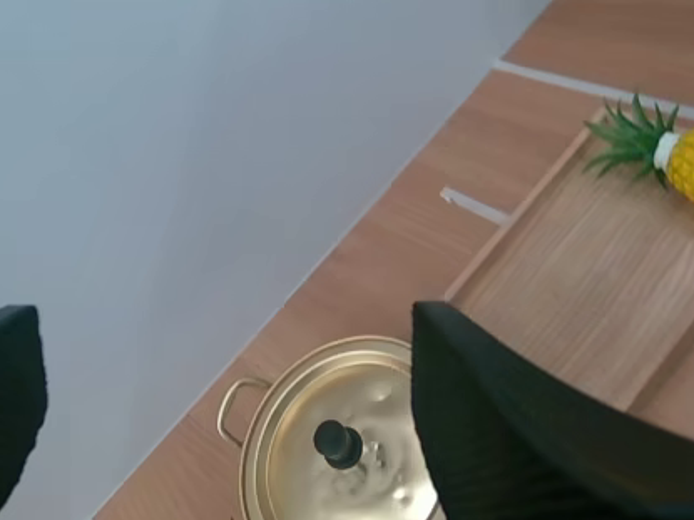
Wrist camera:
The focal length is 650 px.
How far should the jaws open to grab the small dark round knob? Approximately 3.4cm.
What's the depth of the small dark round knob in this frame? Approximately 41.5cm.
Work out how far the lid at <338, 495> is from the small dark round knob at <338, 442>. Approximately 3.7cm.
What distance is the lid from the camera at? Approximately 41.8cm.
